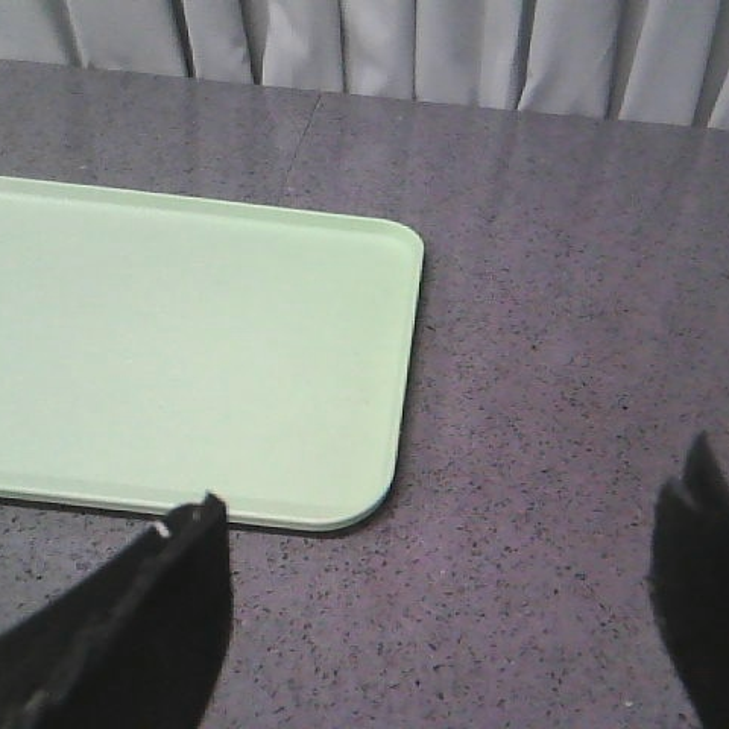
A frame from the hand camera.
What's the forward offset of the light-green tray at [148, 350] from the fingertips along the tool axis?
Around 296 mm.
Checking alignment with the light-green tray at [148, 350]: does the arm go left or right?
Left.
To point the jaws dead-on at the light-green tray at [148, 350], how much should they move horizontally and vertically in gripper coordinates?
158 mm to the left / 79 mm down.
